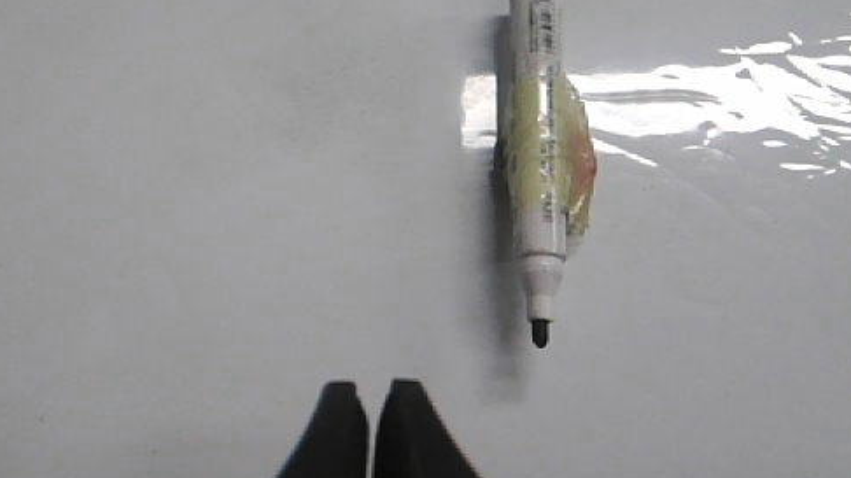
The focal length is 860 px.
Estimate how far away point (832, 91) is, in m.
0.29
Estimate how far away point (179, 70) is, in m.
0.29
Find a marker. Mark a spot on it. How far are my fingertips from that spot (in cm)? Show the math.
Where the fingertips would meet: pixel (369, 443), depth ≈ 11.6 cm
Marker: pixel (543, 126), depth ≈ 24.7 cm
Ahead = object depth − fingertip depth = 24.7 − 11.6 = 13.1 cm
Right of the fingertips ≈ 4.9 cm
Down from the fingertips ≈ -5.3 cm
Total distance = √(ahead² + right² + down²) = √(13.1² + 4.9² + (-5.3)²) = 15.0 cm
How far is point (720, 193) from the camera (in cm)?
27.6
